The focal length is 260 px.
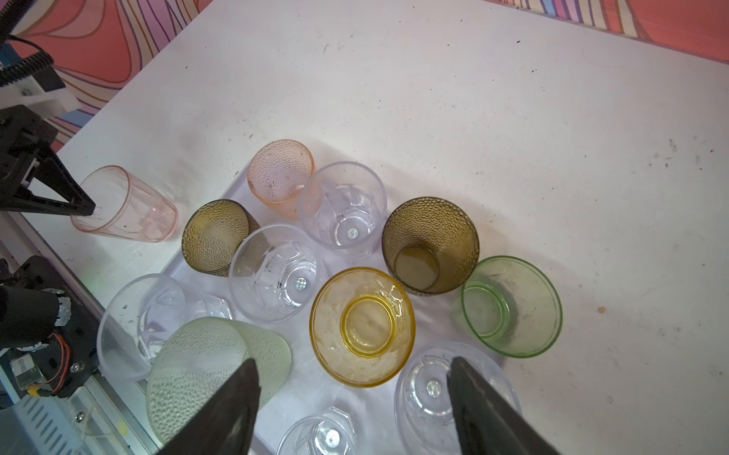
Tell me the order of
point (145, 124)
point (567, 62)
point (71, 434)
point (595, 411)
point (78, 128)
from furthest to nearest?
point (78, 128) > point (145, 124) > point (567, 62) > point (71, 434) > point (595, 411)

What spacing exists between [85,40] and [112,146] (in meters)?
0.204

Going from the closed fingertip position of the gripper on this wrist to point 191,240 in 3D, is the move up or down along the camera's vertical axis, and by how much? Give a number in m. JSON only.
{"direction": "up", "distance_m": 0.037}

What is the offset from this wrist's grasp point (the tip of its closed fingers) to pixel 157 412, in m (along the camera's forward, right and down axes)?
(0.079, -0.129, 0.068)

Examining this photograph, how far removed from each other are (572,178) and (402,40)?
322 millimetres

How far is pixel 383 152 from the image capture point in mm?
360

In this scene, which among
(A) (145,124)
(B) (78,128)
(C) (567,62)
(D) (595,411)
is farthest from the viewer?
(B) (78,128)

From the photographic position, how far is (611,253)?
0.279 m

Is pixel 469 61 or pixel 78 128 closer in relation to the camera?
pixel 469 61

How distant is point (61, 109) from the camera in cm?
26.9

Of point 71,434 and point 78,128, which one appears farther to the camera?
point 78,128

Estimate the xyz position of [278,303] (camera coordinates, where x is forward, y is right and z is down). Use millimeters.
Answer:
(295, -82, 83)

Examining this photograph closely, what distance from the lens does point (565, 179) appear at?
1.029 feet

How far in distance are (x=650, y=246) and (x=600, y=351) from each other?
0.127 metres

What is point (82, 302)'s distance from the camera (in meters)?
0.342

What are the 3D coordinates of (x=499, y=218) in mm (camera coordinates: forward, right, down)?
(307, 181, -8)

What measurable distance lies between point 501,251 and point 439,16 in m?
0.391

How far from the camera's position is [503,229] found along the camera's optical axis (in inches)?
11.89

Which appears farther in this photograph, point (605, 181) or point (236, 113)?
point (236, 113)

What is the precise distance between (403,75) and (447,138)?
0.427 ft

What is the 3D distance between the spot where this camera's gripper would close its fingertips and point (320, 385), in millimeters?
209

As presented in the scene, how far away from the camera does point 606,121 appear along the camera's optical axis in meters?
0.332

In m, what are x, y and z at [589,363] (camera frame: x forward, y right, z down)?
(0.249, 0.235, 0.125)

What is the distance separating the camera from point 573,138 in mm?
330

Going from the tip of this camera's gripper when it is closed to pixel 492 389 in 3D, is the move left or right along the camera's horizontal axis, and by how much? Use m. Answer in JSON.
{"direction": "right", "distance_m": 0.043}

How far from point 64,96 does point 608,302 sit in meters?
0.604

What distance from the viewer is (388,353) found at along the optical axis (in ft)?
0.840
